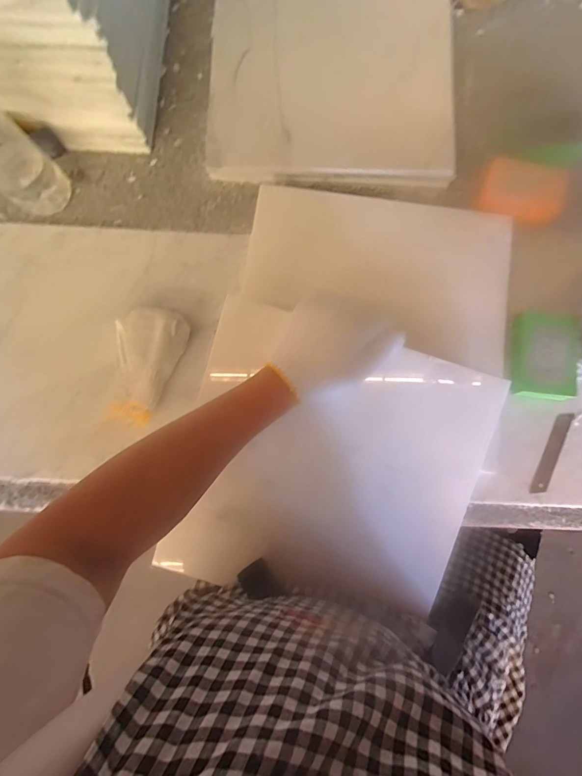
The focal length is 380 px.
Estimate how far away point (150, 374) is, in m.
0.409
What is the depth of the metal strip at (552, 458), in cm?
43.3
